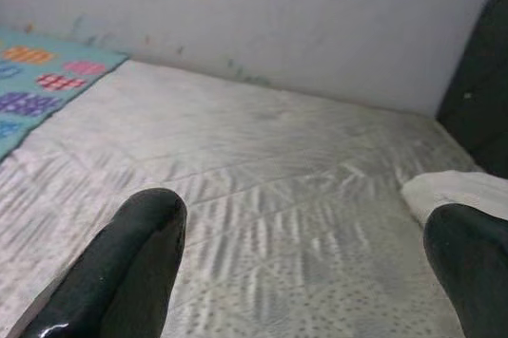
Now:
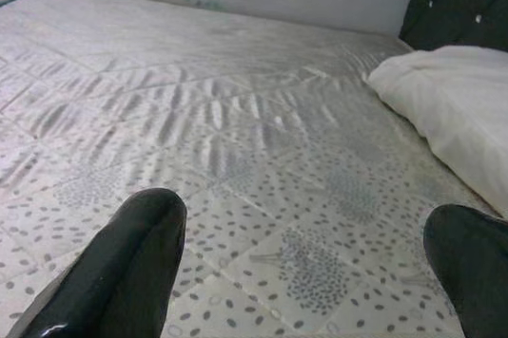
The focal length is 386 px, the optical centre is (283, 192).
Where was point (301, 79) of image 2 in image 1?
[338, 181]
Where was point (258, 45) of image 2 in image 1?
[301, 135]
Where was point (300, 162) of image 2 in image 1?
[332, 303]
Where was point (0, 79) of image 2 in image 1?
[84, 194]
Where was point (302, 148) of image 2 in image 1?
[336, 283]
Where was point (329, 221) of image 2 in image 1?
out of view
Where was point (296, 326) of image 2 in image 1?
out of view
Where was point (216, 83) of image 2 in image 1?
[262, 193]
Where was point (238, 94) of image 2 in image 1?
[281, 209]
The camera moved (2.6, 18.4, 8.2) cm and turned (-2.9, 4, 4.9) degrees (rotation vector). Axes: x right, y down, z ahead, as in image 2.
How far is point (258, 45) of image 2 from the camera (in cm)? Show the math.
Match in image 1: (301, 135)
Lens distortion: small
With the camera's turn undone = (301, 135) rotated by (2.9, -4, -4.9) degrees = (268, 115)
Shift in y = 115 - 45 = 70 px
Pixels from centre = 115 - 192 = -77 px
Depth = (focal length * move down - pixels from centre * move ahead) / shift = (386 * 18.4 - (-77) * 8.2) / 70 = (7102.4 - (-631.4)) / 70 = 7733.8 / 70 = 110.5 cm
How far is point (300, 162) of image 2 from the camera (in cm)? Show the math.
Match in image 1: (332, 303)
Lens distortion: small
With the camera's turn undone = (332, 303) rotated by (2.9, -4, -4.9) degrees = (313, 278)
Shift in y = 278 - 162 = 116 px
Pixels from centre = 278 - 192 = 86 px
Depth = (focal length * move down - pixels from centre * move ahead) / shift = (386 * 18.4 - 86 * 8.2) / 116 = (7102.4 - 705.2) / 116 = 6397.2 / 116 = 55.1 cm
